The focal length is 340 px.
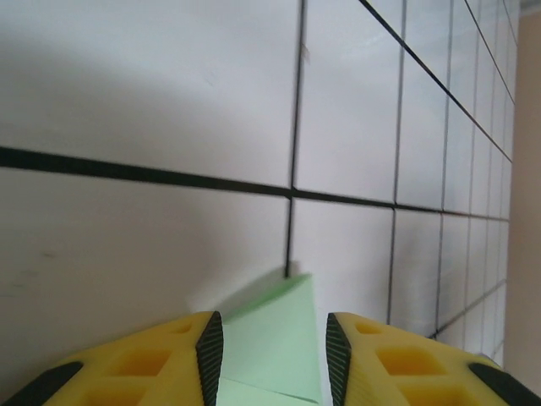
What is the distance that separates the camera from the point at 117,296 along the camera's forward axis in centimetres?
8.1

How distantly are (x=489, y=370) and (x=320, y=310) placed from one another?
3.45 inches

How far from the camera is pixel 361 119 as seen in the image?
16.8 centimetres

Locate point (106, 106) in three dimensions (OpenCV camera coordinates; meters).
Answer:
(-0.038, -0.023, 0.078)

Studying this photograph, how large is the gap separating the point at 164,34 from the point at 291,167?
6.2 centimetres

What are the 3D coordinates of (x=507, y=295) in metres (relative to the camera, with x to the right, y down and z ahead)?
(0.437, 0.166, 0.606)

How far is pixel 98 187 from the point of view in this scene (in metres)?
0.08

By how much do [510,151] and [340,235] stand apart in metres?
0.56

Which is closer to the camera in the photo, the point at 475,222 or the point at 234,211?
the point at 234,211

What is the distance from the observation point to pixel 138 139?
84 millimetres

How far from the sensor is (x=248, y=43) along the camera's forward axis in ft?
0.36

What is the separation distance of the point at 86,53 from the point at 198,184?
0.136 ft

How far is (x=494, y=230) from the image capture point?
1.506 ft

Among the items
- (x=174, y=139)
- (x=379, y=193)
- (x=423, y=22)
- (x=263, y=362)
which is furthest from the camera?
(x=423, y=22)

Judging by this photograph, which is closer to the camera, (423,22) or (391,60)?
(391,60)

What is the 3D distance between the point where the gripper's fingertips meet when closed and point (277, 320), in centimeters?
3.0

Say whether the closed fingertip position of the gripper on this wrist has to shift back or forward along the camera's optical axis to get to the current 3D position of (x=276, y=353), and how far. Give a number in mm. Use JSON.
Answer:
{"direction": "forward", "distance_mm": 30}

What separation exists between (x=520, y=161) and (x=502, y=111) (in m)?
0.18

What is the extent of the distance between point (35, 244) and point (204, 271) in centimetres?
4.4

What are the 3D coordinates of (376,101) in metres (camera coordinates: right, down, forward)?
(0.058, -0.056, 0.180)

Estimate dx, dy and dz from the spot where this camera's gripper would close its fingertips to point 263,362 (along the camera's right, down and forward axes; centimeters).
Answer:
(-0.3, 2.2, 2.5)

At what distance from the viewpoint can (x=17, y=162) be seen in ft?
0.21

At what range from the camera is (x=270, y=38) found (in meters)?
0.12

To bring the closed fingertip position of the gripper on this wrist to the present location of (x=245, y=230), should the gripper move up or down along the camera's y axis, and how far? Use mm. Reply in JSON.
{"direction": "up", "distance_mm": 26}

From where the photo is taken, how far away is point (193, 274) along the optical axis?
97 mm

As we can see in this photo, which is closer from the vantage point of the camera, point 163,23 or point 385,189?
point 163,23

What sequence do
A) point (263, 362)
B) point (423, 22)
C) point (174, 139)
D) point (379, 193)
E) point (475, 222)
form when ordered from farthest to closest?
point (475, 222) > point (423, 22) > point (379, 193) > point (263, 362) > point (174, 139)
